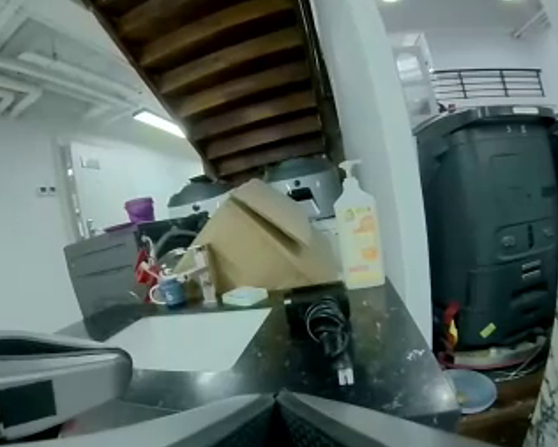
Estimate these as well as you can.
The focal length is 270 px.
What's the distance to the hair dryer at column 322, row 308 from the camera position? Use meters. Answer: 0.39 m
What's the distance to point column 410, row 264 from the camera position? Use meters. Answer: 0.85 m
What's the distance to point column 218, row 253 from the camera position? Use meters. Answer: 0.77 m
